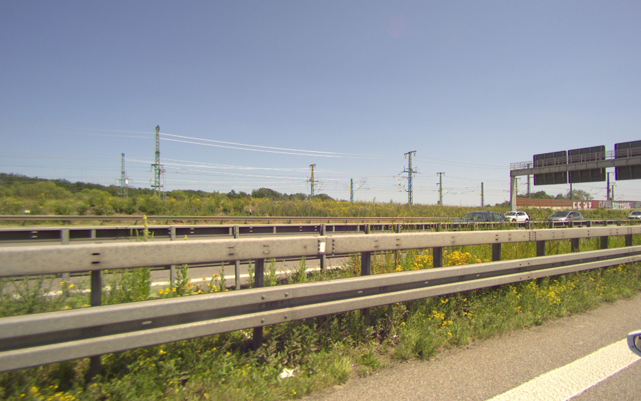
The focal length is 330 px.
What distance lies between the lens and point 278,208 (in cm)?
3225

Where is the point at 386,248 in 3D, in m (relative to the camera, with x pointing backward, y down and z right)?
(-3.93, 0.55, 0.79)

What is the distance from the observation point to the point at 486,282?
447cm

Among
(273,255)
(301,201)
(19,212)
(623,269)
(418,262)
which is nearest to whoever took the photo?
(273,255)

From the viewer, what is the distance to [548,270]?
5295 millimetres

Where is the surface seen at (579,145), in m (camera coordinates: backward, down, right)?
(-42.66, -6.82, 33.58)

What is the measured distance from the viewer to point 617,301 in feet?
17.7

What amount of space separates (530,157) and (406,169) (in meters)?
21.5

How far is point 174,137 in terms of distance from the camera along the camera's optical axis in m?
45.6

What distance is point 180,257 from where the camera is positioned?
8.96 ft

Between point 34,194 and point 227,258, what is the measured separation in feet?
104

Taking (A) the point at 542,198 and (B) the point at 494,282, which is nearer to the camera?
(B) the point at 494,282

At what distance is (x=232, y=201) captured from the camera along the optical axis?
3166cm

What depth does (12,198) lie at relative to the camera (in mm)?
24653

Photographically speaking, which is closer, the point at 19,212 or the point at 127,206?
the point at 19,212

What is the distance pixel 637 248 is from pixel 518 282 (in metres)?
4.93

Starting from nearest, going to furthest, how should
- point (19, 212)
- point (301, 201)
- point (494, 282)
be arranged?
point (494, 282)
point (19, 212)
point (301, 201)

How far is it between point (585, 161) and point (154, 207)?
1936 inches

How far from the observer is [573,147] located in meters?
43.3

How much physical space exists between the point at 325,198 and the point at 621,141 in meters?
35.9

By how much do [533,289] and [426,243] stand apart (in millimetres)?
1799

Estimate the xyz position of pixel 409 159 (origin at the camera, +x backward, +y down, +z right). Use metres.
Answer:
(-64.29, -7.62, 17.26)
